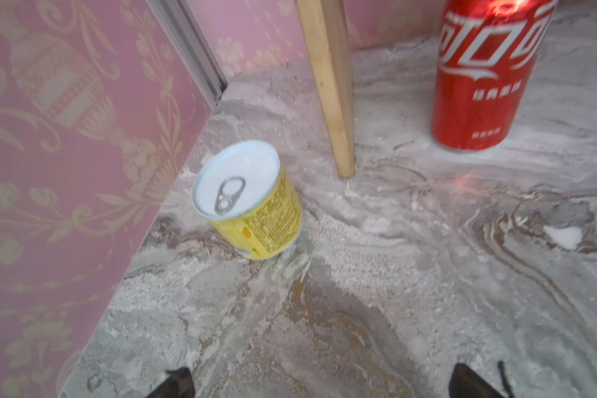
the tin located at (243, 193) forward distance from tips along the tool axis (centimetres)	12
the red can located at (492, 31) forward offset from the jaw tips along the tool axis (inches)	5
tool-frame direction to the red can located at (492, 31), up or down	up
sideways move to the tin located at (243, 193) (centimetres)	left 6
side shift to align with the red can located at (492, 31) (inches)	right 4
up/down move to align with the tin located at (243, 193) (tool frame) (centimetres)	up 2
